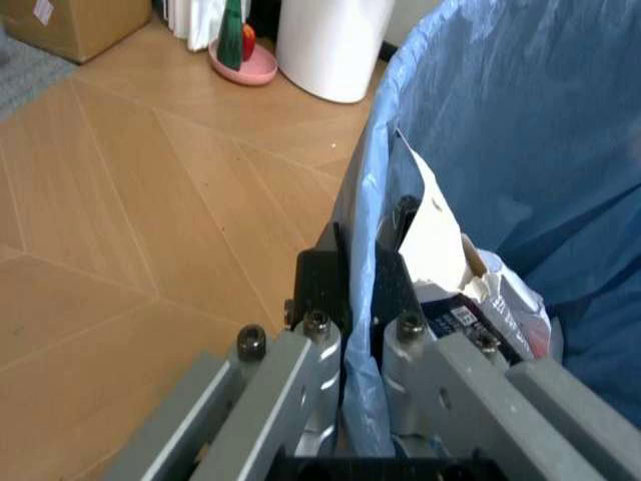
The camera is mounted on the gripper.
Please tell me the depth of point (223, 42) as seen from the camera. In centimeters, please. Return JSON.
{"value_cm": 91.5}
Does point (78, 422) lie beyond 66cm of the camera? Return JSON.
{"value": false}
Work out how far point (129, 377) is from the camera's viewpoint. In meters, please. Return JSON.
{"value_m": 0.424}
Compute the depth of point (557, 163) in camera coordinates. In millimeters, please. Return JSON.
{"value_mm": 181}
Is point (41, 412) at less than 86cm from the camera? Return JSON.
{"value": true}
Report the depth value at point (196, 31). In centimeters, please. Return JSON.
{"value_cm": 95.5}
